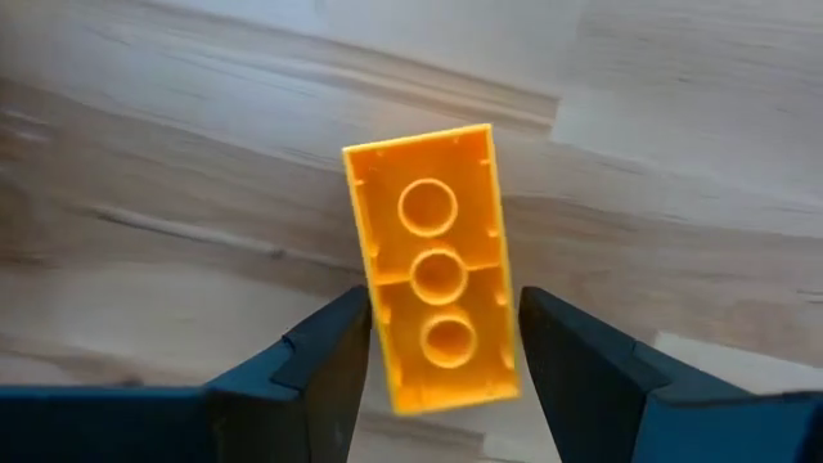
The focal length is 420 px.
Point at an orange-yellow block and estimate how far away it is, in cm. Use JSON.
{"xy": [425, 188], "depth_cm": 8.9}
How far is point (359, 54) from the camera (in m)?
0.10
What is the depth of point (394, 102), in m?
0.11
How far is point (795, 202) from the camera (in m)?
0.11
